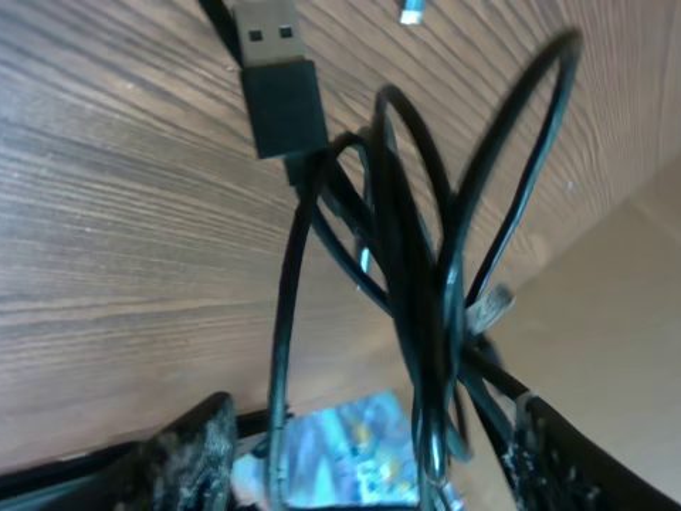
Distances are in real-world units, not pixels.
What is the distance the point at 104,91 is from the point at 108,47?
17 millimetres

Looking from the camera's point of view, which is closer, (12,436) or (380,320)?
(12,436)

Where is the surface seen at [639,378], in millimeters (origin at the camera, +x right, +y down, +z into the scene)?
(491, 202, 711)

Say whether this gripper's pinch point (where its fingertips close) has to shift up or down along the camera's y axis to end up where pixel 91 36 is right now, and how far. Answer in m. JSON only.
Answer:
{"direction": "up", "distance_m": 0.105}

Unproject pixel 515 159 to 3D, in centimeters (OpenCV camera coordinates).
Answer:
(15.7, -8.5, 39.9)

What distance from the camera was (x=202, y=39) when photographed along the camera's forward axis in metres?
0.176

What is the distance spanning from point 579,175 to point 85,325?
512 mm

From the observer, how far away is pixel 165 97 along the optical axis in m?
0.187

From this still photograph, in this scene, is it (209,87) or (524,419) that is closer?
(524,419)

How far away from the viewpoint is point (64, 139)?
0.593 feet

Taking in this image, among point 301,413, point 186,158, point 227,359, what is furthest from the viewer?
point 301,413

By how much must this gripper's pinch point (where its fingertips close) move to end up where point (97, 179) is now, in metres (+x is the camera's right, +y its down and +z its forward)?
(-0.109, -0.066, 0.107)

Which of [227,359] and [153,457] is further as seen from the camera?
[227,359]

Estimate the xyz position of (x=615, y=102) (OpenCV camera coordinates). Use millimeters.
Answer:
(262, -146, 416)

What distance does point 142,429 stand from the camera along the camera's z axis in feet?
1.407

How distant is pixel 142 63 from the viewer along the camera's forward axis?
172 millimetres

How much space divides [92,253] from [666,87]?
0.543 m

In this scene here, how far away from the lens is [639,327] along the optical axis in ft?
2.370

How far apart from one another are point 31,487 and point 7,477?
20 mm

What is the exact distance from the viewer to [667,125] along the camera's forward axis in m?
0.558

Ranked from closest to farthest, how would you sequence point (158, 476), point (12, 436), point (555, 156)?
1. point (158, 476)
2. point (12, 436)
3. point (555, 156)

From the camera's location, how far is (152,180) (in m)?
0.217

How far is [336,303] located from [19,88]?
1.019 ft

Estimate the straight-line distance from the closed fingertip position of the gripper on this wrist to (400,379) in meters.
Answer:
0.830

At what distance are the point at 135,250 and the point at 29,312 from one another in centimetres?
5.9

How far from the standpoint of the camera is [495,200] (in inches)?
17.70

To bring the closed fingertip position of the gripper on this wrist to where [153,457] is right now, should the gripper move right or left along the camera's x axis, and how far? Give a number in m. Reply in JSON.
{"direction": "left", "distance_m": 0.034}
